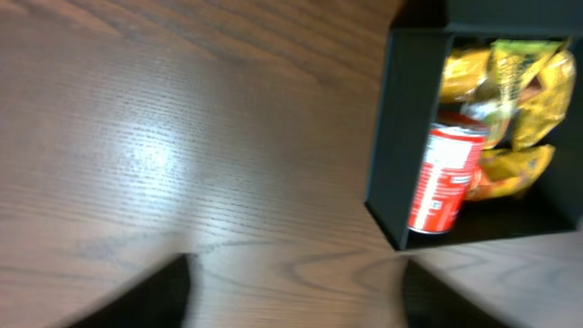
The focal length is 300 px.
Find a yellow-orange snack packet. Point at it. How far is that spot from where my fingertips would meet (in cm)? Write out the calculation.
Where the fingertips would meet: at (290, 269), depth ~ 9.5 cm
Yellow-orange snack packet: at (508, 169), depth ~ 30.5 cm
Forward = object depth - fingertip depth = 30.5 - 9.5 = 21.0 cm
Right of the fingertips ~ 22.5 cm
Down from the fingertips ~ -2.8 cm
Straight-line distance = sqrt(forward**2 + right**2 + down**2) = sqrt(21.0**2 + 22.5**2 + (-2.8)**2) = 30.9 cm
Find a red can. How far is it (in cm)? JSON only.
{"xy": [458, 133], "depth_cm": 23.7}
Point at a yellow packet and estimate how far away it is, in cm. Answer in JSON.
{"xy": [543, 109], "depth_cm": 27.7}
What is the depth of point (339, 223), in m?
0.344
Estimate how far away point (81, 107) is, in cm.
24.4
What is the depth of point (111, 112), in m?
0.250
